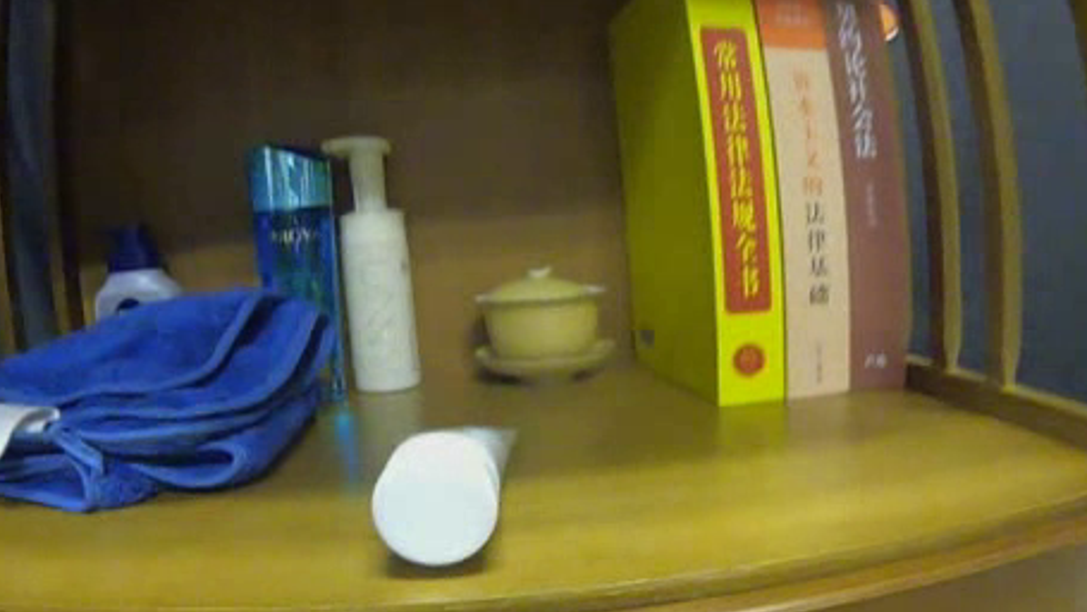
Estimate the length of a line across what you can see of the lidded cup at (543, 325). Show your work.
Actual span ≈ 8.3 cm
Endpoints: (476, 325), (603, 325)
Span in the image = 603 - 476 = 127 px
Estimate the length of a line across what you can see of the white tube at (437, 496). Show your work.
Actual span ≈ 3.9 cm
Endpoints: (374, 486), (499, 506)
Span in the image = √((499 - 374)² + (506 - 486)²) = 127 px
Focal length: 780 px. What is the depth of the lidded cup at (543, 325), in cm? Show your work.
Depth = focal length × actual span / span in the image = 780 × 8.3 / 127 = 51.0 cm
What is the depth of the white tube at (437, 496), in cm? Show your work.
Depth = focal length × actual span / span in the image = 780 × 3.9 / 127 = 24.0 cm
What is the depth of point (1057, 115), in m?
0.648
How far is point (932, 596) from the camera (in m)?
0.208
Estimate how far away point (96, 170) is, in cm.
54.1
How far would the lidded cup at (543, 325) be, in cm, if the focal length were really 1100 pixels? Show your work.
Depth = focal length × actual span / span in the image = 1100 × 8.3 / 127 = 71.9 cm
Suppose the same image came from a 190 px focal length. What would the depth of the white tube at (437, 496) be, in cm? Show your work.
Depth = focal length × actual span / span in the image = 190 × 3.9 / 127 = 5.8 cm
